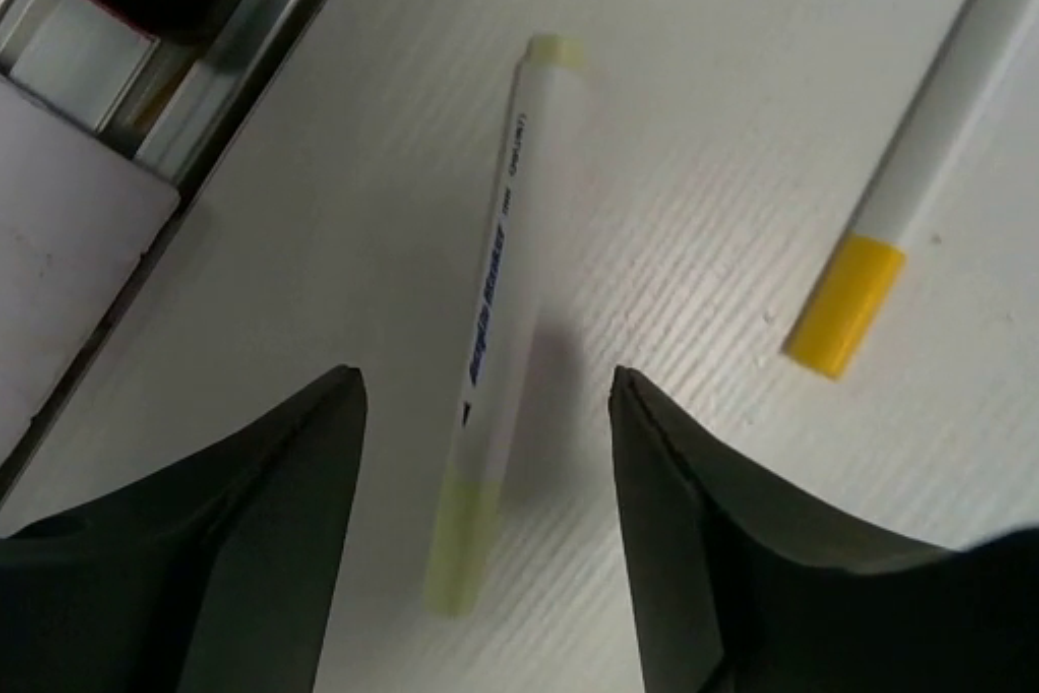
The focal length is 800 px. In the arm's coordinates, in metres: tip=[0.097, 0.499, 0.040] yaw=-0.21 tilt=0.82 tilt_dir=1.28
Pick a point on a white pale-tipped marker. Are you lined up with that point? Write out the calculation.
White pale-tipped marker: at (503, 318)
Where the gripper would land, going straight down: (480, 367)
Error right in the picture: about 0.005 m
Error up in the picture: about 0.011 m
Picture right, in the arm's axes = (cos(yaw), sin(yaw)) = (cos(-0.21), sin(-0.21)) = (0.978, -0.208)
Picture up, in the arm's axes = (-sin(yaw), cos(yaw)) = (0.208, 0.978)
Move = error right * picture right + error up * picture up = 0.005 * (0.978, -0.208) + 0.011 * (0.208, 0.978) = (0.007, 0.010) m
Target = tip + move = (0.097, 0.499) + (0.007, 0.010) = (0.104, 0.509) m
Length of the move = sqrt(0.007^2 + 0.010^2) = 0.012 m
Lined up (within 0.02 m)? 0.012 < 0.02, so yes
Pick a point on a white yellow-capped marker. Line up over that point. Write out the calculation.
White yellow-capped marker: at (956, 84)
Where the gripper would land, going straight down: (480, 367)
Error right in the picture: about 0.103 m
Error up in the picture: about 0.063 m
Picture right, in the arm's axes = (cos(yaw), sin(yaw)) = (cos(-0.21), sin(-0.21)) = (0.978, -0.208)
Picture up, in the arm's axes = (-sin(yaw), cos(yaw)) = (0.208, 0.978)
Move = error right * picture right + error up * picture up = 0.103 * (0.978, -0.208) + 0.063 * (0.208, 0.978) = (0.114, 0.040) m
Target = tip + move = (0.097, 0.499) + (0.114, 0.040) = (0.211, 0.539) m
Length of the move = sqrt(0.114^2 + 0.040^2) = 0.121 m
Already lined up (within 0.02 m)? 0.121 >= 0.02, so no
